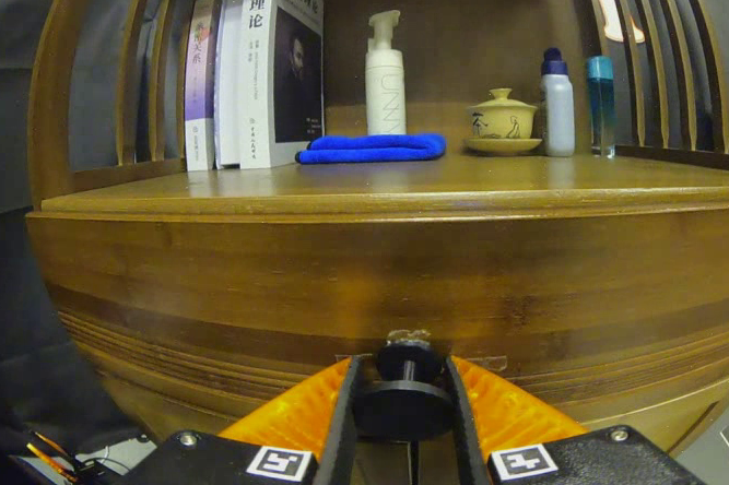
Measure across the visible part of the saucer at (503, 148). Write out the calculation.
Actual size ≈ 7.4 cm
Edges: (467, 146), (536, 146)
Apparent size = 536 − 467 = 69 px
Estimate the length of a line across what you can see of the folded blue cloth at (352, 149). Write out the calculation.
Actual size ≈ 14.6 cm
Edges: (299, 151), (446, 146)
Apparent size = √((446 − 299)² + (151 − 146)²) = 147 px
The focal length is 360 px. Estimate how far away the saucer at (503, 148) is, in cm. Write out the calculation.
Depth = focal length × actual size / apparent size = 360 × 7.4 / 69 = 38.6 cm
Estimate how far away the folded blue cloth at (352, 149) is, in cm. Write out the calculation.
Depth = focal length × actual size / apparent size = 360 × 14.6 / 147 = 35.8 cm
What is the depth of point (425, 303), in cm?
15.0
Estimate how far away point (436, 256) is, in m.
0.15
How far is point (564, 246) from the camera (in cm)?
14.3
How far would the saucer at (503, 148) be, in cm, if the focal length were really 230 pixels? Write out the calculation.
Depth = focal length × actual size / apparent size = 230 × 7.4 / 69 = 24.7 cm
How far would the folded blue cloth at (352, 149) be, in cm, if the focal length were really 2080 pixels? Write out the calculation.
Depth = focal length × actual size / apparent size = 2080 × 14.6 / 147 = 206.6 cm
